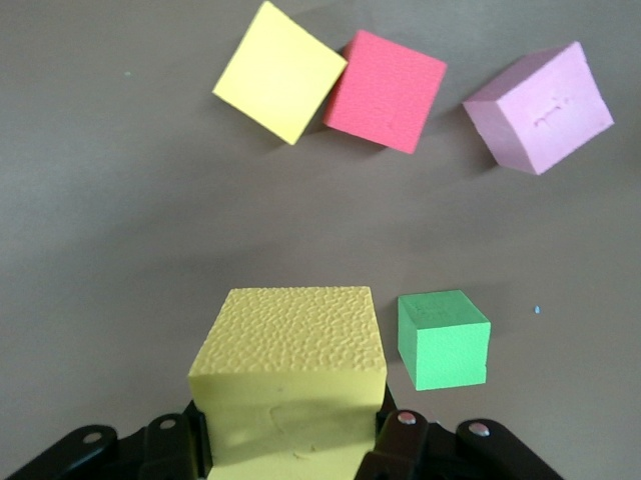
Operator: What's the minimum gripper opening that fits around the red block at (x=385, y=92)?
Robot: About 0.061 m.
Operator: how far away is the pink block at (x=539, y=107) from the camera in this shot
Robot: About 0.255 m.
